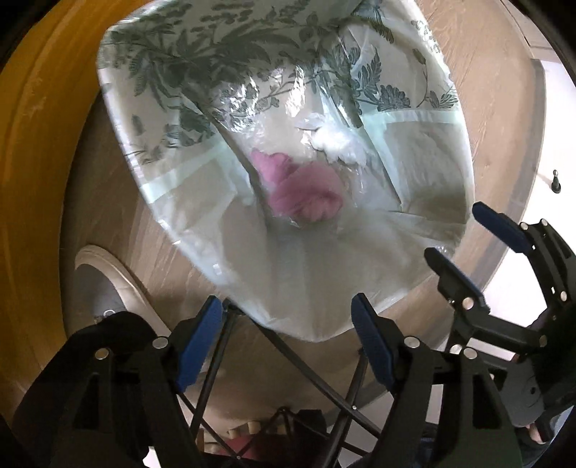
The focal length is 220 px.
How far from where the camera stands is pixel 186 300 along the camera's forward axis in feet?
1.10

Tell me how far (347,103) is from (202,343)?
0.25 m

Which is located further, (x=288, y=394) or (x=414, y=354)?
(x=288, y=394)

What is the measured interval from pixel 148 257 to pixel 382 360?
333mm

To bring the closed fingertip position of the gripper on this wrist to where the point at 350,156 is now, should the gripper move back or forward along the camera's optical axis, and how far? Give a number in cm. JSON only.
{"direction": "forward", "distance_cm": 9.8}

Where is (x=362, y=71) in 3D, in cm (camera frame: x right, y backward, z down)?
(7.3, -15.7, -16.2)

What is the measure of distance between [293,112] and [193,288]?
290mm

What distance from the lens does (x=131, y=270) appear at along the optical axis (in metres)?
0.29

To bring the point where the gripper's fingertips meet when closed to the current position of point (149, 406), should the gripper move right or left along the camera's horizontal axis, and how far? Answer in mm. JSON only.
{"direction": "left", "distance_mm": 37}

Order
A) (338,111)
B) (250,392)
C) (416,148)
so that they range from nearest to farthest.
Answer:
1. (416,148)
2. (338,111)
3. (250,392)

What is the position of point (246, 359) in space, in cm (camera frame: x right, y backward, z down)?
(-8.2, -41.7, 24.7)

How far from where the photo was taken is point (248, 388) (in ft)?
1.53

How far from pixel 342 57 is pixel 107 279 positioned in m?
0.42

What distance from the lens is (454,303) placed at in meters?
0.09

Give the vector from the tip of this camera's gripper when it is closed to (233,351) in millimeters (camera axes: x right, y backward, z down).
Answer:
(-104, -266, 184)

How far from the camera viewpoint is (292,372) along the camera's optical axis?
1.533 ft

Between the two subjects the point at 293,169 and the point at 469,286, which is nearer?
the point at 469,286

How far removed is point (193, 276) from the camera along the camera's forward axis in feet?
1.06

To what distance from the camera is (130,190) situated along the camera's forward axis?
246 mm

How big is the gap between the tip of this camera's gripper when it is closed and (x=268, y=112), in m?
0.18

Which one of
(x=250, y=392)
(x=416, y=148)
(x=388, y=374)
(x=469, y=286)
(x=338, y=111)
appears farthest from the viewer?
(x=250, y=392)

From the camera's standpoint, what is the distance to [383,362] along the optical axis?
0.07 metres

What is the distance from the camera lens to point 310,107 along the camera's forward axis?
20.4 centimetres

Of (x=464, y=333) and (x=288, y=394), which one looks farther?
(x=288, y=394)

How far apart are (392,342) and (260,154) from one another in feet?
0.68

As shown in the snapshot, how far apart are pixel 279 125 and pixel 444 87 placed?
16.4 cm

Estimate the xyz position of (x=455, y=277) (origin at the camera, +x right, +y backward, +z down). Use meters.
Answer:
(0.090, -0.092, 0.019)
